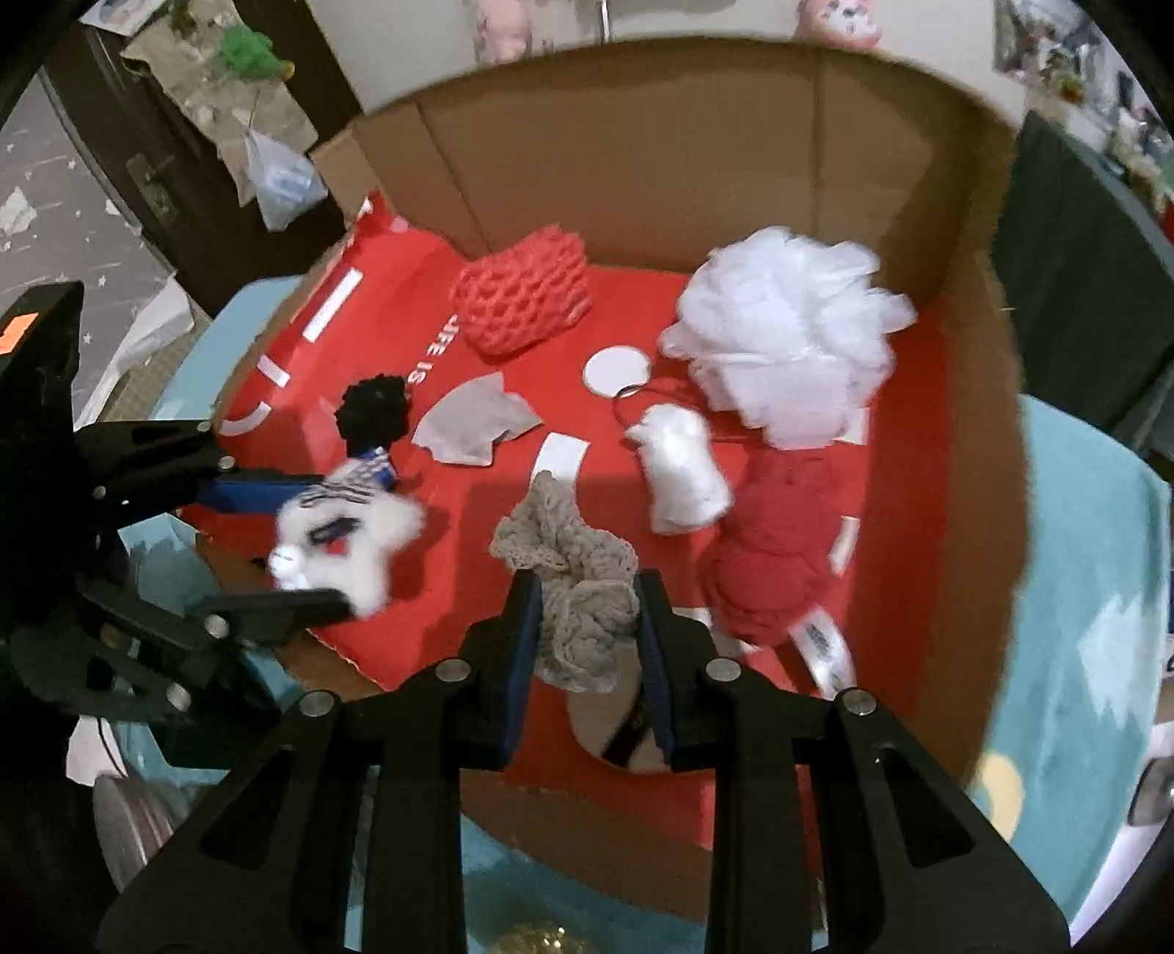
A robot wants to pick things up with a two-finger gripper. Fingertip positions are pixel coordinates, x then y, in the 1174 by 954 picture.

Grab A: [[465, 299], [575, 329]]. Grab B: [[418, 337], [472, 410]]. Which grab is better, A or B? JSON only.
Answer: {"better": "A", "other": "misses"}

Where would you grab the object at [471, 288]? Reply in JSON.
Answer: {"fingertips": [[452, 321], [517, 355]]}

